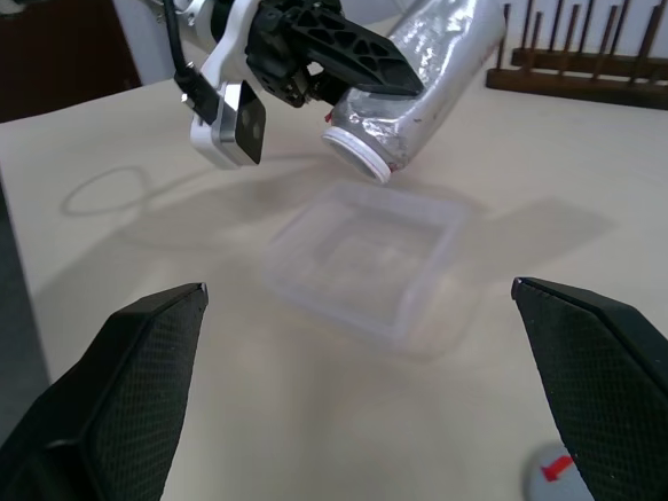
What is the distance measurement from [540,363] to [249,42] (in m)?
0.240

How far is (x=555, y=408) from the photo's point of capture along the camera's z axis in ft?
0.281

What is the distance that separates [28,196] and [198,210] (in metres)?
0.193

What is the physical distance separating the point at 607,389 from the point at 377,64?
0.693 feet

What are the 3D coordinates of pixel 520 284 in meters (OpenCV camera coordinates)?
(0.040, 0.007, 0.099)

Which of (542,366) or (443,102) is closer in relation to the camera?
(542,366)

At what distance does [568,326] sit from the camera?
0.081 meters

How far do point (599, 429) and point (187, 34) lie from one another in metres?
0.304

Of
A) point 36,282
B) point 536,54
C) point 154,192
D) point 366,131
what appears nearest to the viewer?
point 366,131

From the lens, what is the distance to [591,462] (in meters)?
0.074

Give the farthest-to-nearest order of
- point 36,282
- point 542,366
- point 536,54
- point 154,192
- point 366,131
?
point 536,54
point 154,192
point 36,282
point 366,131
point 542,366

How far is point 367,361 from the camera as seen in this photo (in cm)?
26.3

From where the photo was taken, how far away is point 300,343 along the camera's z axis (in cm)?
27.7

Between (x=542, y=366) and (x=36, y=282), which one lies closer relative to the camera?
(x=542, y=366)

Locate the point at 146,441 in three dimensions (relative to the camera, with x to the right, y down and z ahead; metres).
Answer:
(-0.028, 0.029, 0.068)

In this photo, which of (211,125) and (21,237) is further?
(21,237)

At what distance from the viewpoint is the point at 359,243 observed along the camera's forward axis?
1.149 feet

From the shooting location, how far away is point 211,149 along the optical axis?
0.254 meters

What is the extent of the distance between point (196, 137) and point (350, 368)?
155 millimetres

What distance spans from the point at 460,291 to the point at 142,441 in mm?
265

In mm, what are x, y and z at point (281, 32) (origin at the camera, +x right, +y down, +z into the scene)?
(-29, -121, 252)

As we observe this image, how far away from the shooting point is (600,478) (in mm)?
72

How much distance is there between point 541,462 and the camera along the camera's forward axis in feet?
0.687
